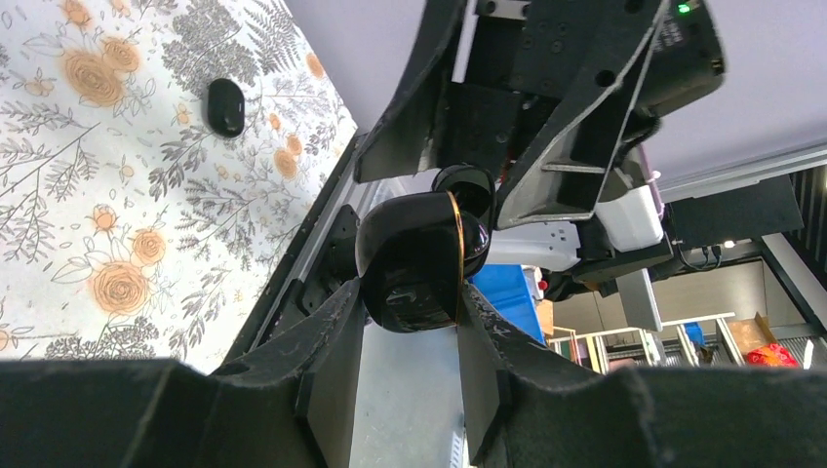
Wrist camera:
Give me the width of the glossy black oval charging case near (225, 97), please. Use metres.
around 0.04 m
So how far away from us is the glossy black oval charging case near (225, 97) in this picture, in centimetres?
around 44 cm
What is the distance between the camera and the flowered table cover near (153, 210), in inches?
around 14 in
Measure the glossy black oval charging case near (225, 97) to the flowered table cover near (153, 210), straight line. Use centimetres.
around 15 cm
